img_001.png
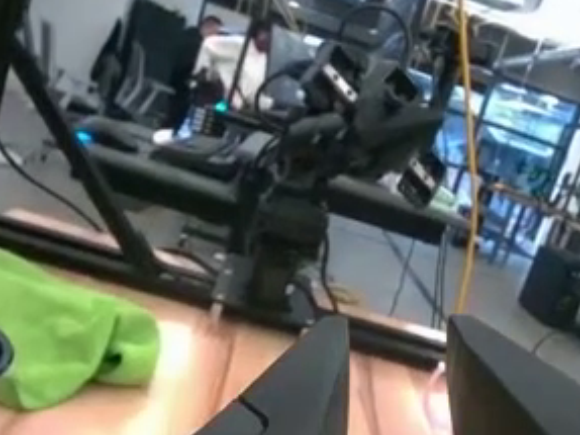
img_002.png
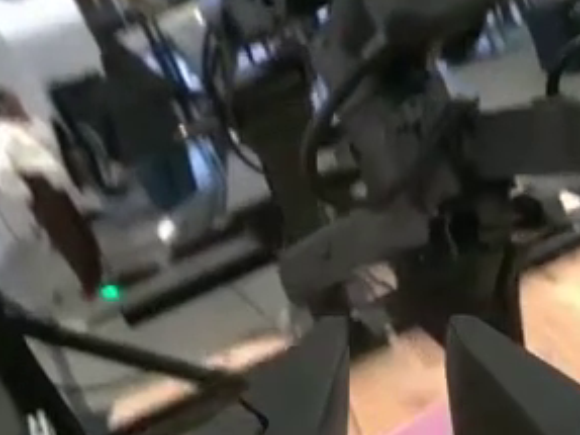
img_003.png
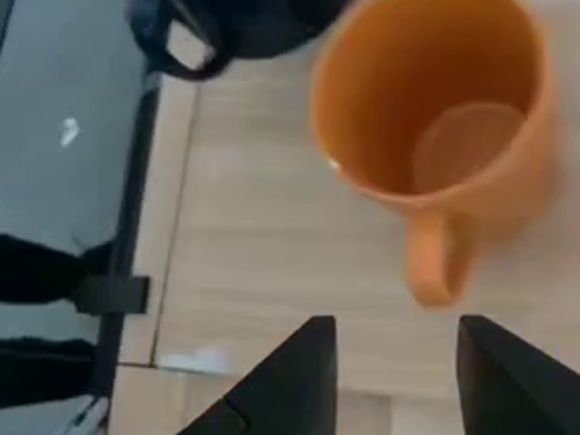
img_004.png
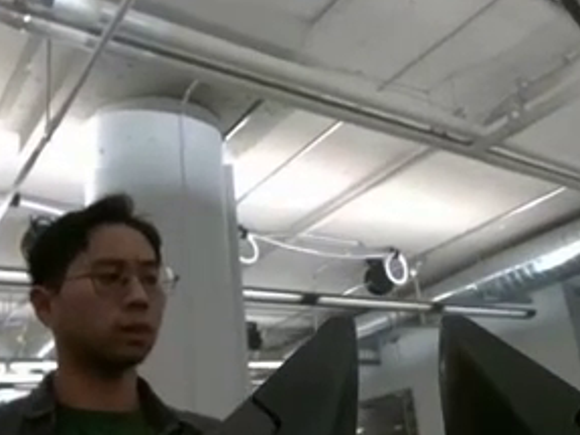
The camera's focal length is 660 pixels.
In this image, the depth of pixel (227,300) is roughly 3055 mm.
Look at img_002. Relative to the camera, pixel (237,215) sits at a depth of 1303 mm.
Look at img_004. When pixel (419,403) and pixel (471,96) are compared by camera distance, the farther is pixel (419,403).
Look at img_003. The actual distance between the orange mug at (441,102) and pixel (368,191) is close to 99 mm.
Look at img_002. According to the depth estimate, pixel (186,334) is 1198 mm from the camera.
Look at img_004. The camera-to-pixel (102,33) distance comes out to 2461 mm.
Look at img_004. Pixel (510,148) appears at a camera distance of 3812 mm.
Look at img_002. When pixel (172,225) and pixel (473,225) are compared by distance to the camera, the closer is pixel (473,225).
